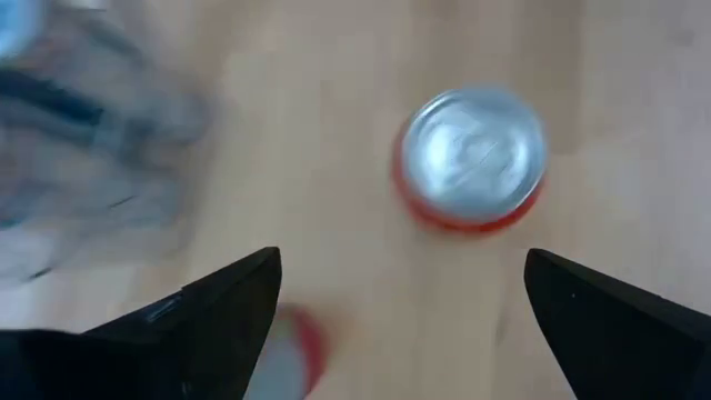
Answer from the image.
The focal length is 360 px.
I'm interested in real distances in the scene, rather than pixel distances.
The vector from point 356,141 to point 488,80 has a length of 4 inches.
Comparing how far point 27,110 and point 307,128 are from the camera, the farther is point 307,128.
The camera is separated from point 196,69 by 12 inches.
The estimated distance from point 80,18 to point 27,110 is 2 inches.
